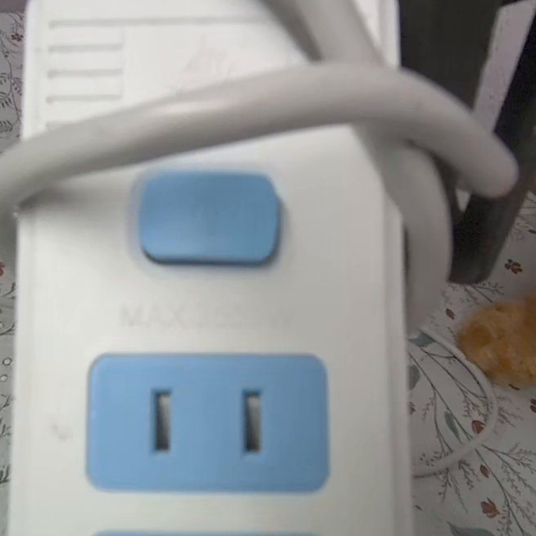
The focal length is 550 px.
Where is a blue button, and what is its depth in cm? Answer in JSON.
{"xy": [206, 220], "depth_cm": 7.4}
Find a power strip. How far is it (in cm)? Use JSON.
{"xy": [203, 320], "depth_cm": 7.4}
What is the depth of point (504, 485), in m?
0.380
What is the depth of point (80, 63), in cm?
7.8
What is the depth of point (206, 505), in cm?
7.1
